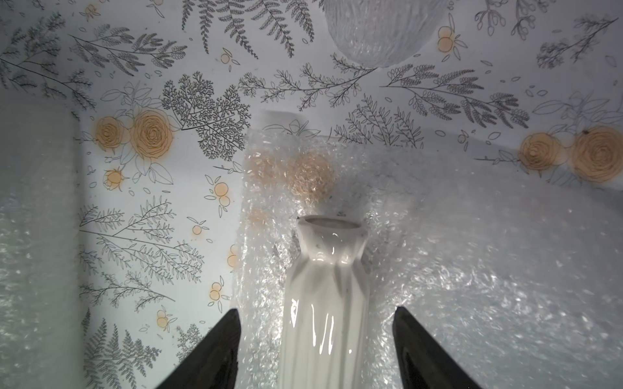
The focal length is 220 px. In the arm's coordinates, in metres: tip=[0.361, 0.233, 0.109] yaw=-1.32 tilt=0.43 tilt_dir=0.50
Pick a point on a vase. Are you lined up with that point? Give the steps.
Vase: at (324, 262)
Where the gripper would land: (322, 280)
Error right in the image ≈ 0.001 m
Error up in the image ≈ 0.010 m
Image right, in the arm's axes = (cos(yaw), sin(yaw)) = (cos(-1.32), sin(-1.32)) = (0.248, -0.969)
Image up, in the arm's axes = (-sin(yaw), cos(yaw)) = (0.969, 0.248)
Move = error right × image right + error up × image up = 0.001 × (0.248, -0.969) + 0.010 × (0.969, 0.248) = (0.010, 0.002) m
Goal = tip + move = (0.361, 0.233) + (0.010, 0.002) = (0.371, 0.235) m
Length of the move = √(0.010² + 0.002²) = 0.010 m
Lined up (within 0.02 m)? 0.010 < 0.02, so yes
